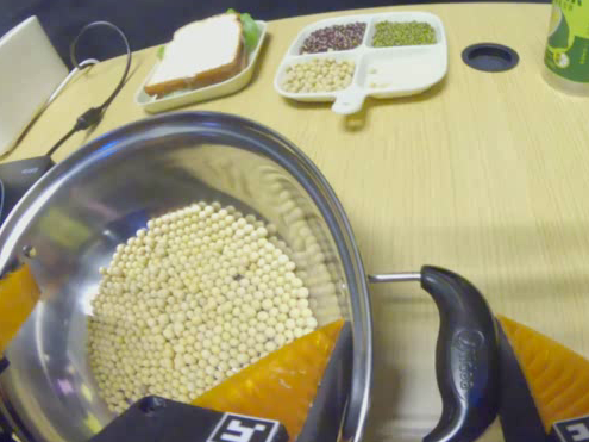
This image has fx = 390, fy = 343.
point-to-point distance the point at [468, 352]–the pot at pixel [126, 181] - 234 millimetres.
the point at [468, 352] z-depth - 107 millimetres.
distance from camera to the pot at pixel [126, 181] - 248 millimetres.
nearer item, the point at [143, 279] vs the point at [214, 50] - The point at [143, 279].
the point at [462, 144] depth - 251 millimetres.
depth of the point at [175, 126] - 220 millimetres.
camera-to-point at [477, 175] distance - 231 millimetres.
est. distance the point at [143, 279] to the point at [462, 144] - 250 millimetres.
